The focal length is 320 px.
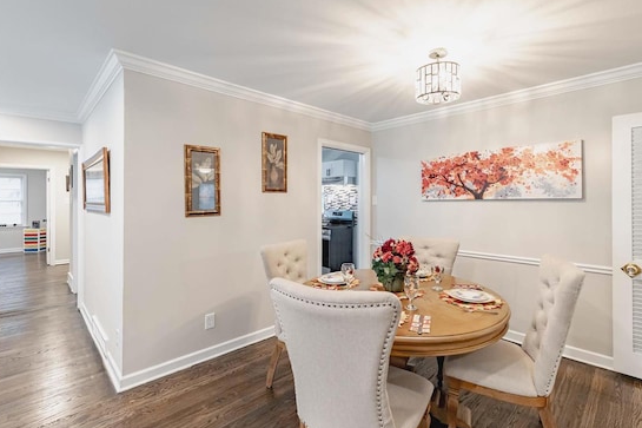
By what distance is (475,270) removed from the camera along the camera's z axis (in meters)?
3.37

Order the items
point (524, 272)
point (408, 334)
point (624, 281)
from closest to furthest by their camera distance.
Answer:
point (408, 334)
point (624, 281)
point (524, 272)

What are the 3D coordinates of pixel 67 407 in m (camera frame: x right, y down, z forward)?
(-1.67, 1.28, 2.30)

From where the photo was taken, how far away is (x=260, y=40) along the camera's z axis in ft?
7.02

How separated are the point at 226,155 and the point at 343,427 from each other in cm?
238

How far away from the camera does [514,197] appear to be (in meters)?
3.05

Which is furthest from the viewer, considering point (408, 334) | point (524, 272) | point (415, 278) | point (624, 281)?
point (524, 272)

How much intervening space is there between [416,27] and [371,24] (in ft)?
0.92

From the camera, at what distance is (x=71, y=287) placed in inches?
207

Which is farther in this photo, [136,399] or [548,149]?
[548,149]

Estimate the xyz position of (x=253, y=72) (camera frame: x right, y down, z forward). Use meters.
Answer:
(-0.55, -1.18, 2.68)

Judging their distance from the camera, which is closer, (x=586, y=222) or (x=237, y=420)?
(x=237, y=420)

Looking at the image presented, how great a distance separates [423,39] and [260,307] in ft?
8.96

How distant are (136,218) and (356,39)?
2.03 meters

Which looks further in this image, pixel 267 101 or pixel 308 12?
pixel 267 101

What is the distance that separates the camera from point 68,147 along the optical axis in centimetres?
422

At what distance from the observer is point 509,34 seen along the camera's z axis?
6.35 feet

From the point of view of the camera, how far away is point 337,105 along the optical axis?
355 centimetres

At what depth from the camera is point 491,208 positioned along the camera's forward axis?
3.23 m

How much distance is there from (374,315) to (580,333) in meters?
2.72

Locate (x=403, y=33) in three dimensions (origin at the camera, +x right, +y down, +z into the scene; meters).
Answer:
(0.52, -1.14, 1.97)

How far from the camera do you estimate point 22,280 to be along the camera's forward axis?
229 inches

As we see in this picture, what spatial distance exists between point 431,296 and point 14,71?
3.72m
